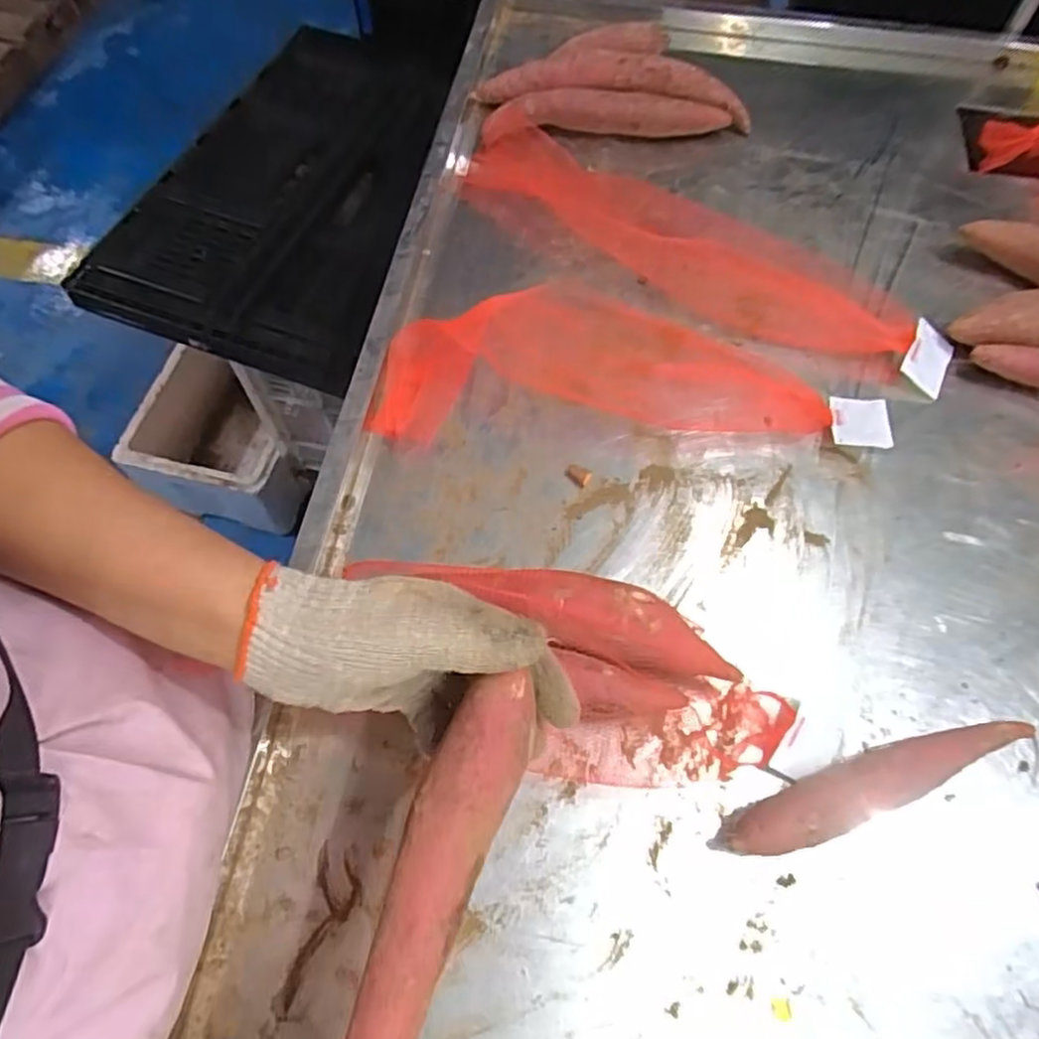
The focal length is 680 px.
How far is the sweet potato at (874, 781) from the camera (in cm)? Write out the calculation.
Edges: (726, 850), (1022, 722)
True size ≈ 18.1 cm
Size in pixels = √((1022 − 726)² + (850 − 722)²) = 322 px
Depth = focal length × true size / size in pixels = 680 × 18.1 / 322 = 38.2 cm
